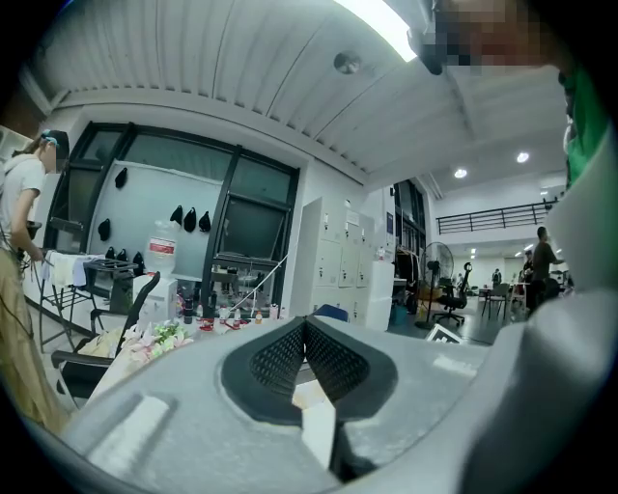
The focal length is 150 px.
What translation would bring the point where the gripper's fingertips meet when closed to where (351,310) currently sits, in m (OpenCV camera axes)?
(0.513, 0.709, 1.455)

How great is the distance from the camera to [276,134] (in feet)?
5.309

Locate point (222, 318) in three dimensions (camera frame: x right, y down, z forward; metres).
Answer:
(-0.888, 0.796, 1.337)

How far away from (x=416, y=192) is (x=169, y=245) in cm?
745.2

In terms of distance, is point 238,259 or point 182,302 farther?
point 238,259

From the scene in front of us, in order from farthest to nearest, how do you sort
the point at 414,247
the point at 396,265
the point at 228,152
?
the point at 414,247, the point at 396,265, the point at 228,152

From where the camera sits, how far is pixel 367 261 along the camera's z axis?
173.7 centimetres

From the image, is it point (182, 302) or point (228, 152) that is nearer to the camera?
point (182, 302)

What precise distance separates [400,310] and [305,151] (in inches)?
115.22

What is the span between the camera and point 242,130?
4.757 ft

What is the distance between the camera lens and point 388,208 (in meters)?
2.962

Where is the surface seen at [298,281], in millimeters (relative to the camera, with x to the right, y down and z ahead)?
(-77, 399, 1552)

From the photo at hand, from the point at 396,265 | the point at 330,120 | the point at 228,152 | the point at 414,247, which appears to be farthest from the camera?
the point at 414,247

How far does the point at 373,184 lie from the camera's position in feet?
7.799

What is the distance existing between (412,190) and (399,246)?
345.6 centimetres

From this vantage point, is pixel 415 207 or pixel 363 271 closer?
pixel 363 271

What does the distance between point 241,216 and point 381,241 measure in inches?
100.24

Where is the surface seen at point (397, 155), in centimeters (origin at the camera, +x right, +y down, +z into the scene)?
(143.7, -139.9, 186.8)

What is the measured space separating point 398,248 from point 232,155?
3576 millimetres

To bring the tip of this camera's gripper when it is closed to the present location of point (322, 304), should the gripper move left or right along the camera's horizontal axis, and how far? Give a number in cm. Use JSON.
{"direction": "right", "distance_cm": 15.0}

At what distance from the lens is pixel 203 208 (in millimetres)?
1523

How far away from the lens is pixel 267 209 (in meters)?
1.976

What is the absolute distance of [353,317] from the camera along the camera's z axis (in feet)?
5.205

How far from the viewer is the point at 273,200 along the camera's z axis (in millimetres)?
1915

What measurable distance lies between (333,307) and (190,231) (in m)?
1.740

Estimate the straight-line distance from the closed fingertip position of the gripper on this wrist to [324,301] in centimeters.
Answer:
138.3

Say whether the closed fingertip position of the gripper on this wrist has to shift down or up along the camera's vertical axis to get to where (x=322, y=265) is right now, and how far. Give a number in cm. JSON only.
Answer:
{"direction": "down", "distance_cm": 15.2}
